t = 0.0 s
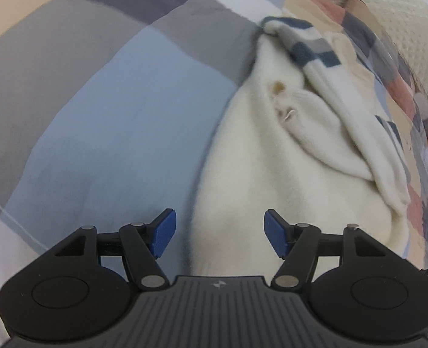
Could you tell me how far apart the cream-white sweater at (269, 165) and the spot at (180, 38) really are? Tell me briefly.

The distance is about 20.9 cm.

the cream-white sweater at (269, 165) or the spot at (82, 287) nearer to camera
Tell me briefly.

That's the spot at (82, 287).

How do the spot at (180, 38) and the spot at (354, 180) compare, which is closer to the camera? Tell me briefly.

The closer one is the spot at (180, 38).

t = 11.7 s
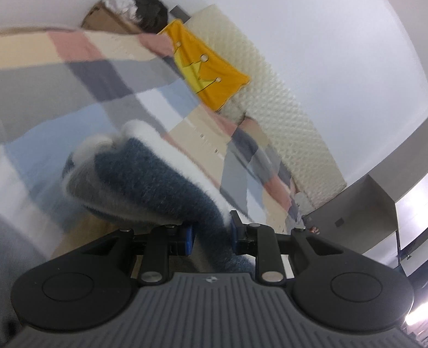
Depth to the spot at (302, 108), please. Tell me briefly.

Around 137.1 cm.

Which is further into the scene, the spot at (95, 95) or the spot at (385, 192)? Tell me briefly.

The spot at (385, 192) lies farther out.

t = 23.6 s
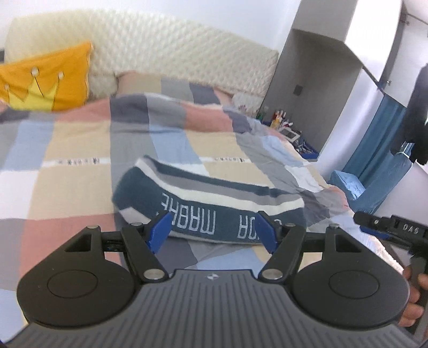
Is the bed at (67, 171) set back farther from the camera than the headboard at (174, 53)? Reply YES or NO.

NO

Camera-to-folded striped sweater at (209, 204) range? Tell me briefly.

It's about 45.8 cm away.

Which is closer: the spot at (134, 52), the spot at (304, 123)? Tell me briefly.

The spot at (134, 52) is nearer.

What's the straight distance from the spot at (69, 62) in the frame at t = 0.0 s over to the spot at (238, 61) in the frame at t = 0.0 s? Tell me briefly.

Around 23.5 cm.

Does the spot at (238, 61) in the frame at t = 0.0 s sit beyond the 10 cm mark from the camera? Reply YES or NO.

YES

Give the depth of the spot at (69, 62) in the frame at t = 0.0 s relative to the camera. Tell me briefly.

Roughly 18.9 cm.

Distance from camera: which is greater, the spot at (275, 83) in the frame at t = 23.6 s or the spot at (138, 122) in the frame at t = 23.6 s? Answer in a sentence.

I'd go with the spot at (275, 83) in the frame at t = 23.6 s.

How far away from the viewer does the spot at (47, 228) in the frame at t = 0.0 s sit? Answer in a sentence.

The camera is 14.4 cm from the spot at (47, 228) in the frame at t = 0.0 s.

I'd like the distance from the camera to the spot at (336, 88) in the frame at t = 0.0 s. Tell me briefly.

Somewhere near 31.2 cm.

